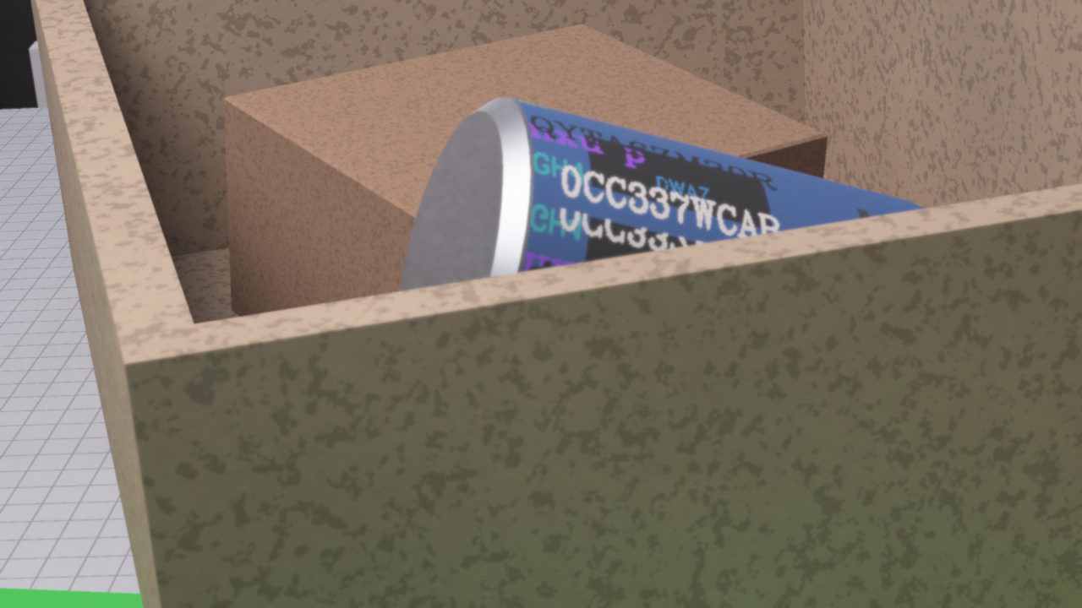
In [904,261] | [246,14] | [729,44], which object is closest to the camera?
[904,261]

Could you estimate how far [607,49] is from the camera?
2.062ft

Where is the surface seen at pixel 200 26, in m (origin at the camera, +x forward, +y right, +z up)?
(0.741, -0.121, 0.099)

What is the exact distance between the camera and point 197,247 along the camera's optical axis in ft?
2.52

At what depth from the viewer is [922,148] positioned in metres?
0.72

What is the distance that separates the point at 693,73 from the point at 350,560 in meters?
0.44

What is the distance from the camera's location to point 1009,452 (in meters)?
0.43

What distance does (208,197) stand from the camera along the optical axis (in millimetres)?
763

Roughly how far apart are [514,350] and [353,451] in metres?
0.04

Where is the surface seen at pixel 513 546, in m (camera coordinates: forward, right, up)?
(0.402, -0.005, -0.047)

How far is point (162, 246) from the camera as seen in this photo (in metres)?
0.42

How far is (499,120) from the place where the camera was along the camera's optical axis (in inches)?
17.32

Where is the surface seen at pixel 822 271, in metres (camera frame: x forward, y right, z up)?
(0.400, 0.054, 0.006)

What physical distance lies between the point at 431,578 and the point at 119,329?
76 millimetres

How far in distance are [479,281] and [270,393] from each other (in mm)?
46

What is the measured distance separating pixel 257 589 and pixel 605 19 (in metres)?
0.43

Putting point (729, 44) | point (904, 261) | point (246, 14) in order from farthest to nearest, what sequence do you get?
point (729, 44)
point (246, 14)
point (904, 261)

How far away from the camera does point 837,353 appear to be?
1.336 feet

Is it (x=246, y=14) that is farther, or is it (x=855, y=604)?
(x=246, y=14)

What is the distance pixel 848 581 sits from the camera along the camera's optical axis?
0.43m

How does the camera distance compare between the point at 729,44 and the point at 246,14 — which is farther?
the point at 729,44

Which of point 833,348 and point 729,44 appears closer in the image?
point 833,348

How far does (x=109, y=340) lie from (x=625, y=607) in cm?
12.3
